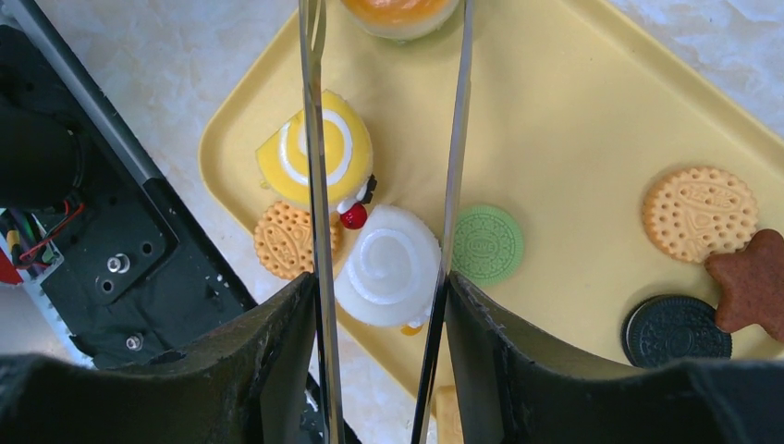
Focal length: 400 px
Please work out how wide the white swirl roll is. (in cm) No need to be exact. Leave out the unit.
5
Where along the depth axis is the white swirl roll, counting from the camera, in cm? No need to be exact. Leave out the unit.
20
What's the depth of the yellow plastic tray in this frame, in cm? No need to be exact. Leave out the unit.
21
